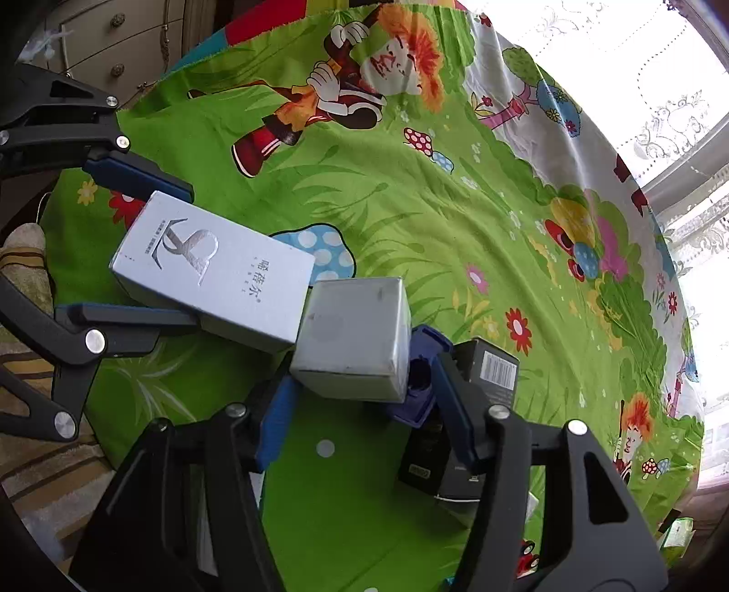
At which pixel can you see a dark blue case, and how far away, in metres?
[417,387], 0.131 metres

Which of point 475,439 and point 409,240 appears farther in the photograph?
point 409,240

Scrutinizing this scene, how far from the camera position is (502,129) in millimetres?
291

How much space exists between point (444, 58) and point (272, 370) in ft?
1.144

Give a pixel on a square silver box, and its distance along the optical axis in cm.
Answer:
(356, 337), 10.2 cm

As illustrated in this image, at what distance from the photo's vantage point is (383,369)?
92 millimetres

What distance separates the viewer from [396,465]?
0.434ft

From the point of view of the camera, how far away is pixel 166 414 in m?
0.097

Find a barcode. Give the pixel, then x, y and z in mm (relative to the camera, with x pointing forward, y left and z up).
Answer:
(488,369), at (131, -61, -44)

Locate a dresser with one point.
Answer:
(114,50)

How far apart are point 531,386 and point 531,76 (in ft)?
1.380

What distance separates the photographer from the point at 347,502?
115mm

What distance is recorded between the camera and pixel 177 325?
85 millimetres

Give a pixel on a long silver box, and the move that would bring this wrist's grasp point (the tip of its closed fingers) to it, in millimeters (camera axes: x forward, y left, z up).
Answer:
[214, 269], offset (-32, 61, 42)

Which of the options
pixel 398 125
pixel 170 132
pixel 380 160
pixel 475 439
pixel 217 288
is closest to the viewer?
pixel 475 439

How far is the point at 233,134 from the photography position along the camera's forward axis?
0.472 ft

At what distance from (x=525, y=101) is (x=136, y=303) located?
469 mm

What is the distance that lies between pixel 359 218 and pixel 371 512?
0.595 feet

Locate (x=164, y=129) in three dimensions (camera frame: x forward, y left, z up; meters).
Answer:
(0.117, 0.124, 0.093)

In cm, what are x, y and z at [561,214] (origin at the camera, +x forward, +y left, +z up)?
(29.8, -25.3, 9.0)

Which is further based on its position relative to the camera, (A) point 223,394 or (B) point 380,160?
(B) point 380,160

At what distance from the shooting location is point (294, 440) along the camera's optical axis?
0.394 ft
